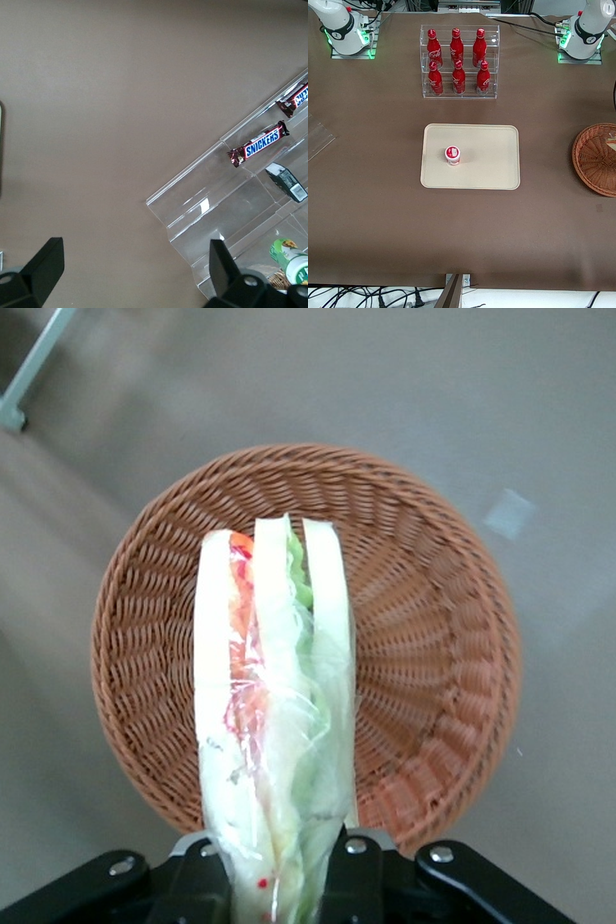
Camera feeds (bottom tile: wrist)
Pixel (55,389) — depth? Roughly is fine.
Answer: 41 cm
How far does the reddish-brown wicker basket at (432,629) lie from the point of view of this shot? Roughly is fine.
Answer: 36 cm
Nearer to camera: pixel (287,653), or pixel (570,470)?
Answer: Pixel (287,653)
